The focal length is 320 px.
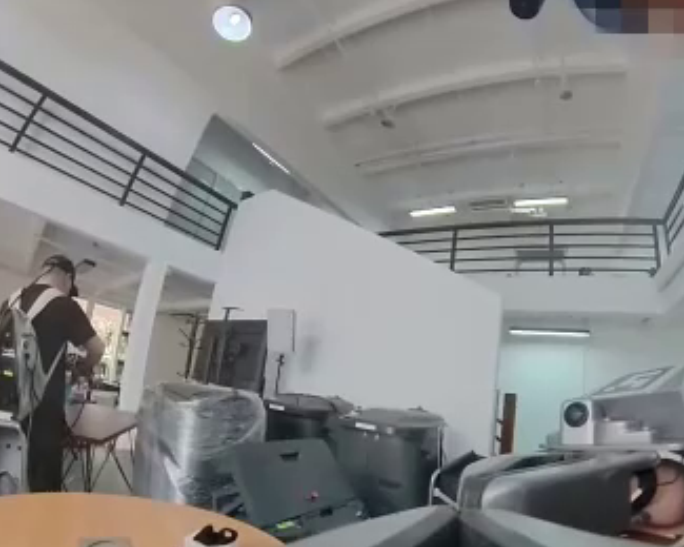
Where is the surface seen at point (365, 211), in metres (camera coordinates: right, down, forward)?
(0.538, -1.547, 8.156)

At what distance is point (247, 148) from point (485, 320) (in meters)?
6.606

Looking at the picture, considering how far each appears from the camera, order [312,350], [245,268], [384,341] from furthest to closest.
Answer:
[245,268]
[312,350]
[384,341]

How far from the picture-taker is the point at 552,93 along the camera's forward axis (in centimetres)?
441.6

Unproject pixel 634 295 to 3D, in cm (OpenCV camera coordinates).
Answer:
(349.5, 9.3, 280.5)

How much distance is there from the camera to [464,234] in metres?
4.831

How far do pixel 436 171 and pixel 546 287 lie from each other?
14.390ft

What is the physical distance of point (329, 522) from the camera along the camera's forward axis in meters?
1.069

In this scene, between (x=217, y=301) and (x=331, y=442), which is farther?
(x=217, y=301)

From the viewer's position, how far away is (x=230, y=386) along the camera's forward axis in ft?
11.370

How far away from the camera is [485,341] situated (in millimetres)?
2405

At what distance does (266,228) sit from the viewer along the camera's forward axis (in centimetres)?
484.6

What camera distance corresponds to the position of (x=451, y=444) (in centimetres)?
222.9

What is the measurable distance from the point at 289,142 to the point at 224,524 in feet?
21.825

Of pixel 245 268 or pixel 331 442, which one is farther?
pixel 245 268

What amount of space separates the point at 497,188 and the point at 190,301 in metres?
8.030

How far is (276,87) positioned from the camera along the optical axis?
626.7 cm

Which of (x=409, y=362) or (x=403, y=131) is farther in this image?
(x=403, y=131)

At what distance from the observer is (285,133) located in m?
6.501

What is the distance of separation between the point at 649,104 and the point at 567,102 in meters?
1.470

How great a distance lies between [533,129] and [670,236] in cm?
326.3

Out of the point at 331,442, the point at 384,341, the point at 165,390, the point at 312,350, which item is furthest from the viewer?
the point at 312,350

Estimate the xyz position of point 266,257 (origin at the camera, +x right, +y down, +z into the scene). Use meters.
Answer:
(-1.025, -0.223, 4.574)
